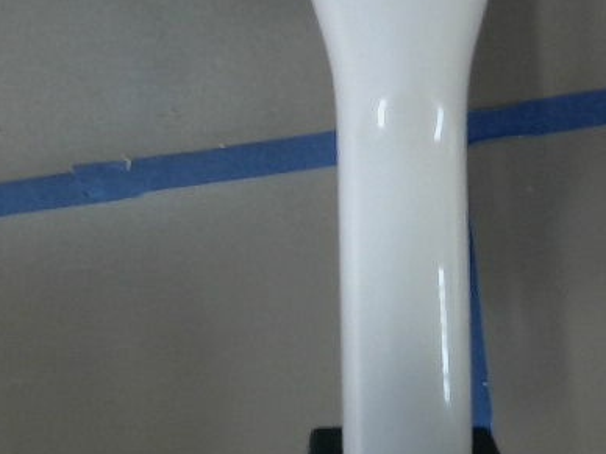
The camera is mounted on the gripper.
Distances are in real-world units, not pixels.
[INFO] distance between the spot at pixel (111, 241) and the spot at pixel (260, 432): 3 inches
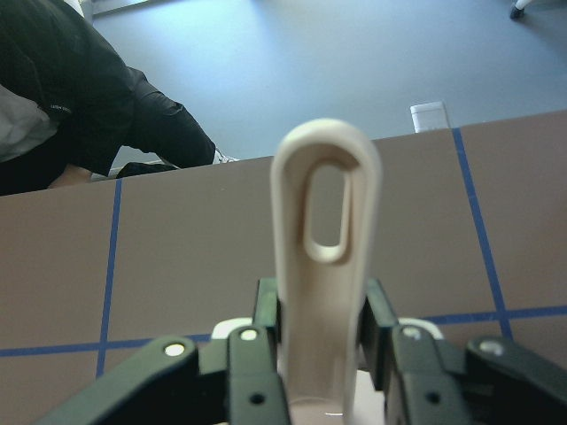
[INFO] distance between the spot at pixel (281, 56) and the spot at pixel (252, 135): 15 inches
